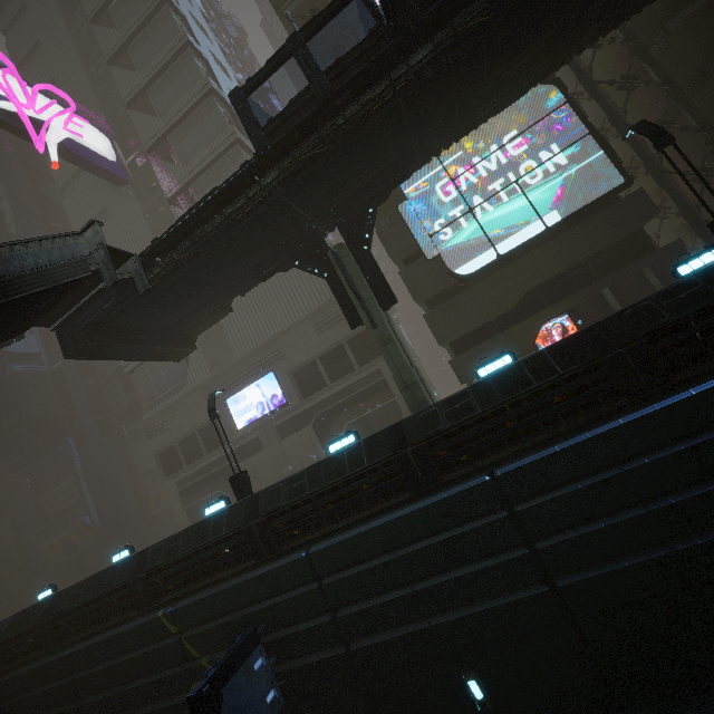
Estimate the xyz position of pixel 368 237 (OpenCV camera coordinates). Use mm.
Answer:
(476, -4876, 14516)

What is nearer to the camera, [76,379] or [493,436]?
[493,436]

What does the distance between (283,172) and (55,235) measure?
313 inches

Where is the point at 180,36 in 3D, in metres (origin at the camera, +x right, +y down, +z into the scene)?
(-16.59, -30.10, 33.50)

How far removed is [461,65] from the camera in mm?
11414

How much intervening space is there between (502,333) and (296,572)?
48.9 feet

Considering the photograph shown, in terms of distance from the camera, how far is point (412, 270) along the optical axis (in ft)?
68.3

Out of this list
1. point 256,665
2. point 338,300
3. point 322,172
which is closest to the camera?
point 256,665

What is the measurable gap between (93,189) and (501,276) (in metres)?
41.3

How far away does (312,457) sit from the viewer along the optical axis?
89.8 ft

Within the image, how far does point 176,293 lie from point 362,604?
13.7 metres

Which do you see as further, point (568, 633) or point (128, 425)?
point (128, 425)

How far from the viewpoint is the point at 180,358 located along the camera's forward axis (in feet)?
66.6

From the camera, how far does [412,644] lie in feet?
31.6

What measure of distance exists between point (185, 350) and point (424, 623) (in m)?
16.9

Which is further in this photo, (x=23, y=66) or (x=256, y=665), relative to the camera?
(x=23, y=66)

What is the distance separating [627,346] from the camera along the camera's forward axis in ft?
28.8

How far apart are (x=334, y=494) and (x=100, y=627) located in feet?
40.2

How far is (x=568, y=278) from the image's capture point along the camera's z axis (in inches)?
760

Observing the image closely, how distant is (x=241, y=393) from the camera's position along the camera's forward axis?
2959 cm

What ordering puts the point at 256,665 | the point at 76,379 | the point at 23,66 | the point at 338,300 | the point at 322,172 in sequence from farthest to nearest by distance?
the point at 23,66 > the point at 76,379 > the point at 338,300 > the point at 322,172 > the point at 256,665

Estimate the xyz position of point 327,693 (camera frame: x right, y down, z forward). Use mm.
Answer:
(-879, 10003, 10617)

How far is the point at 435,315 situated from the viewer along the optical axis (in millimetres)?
20297
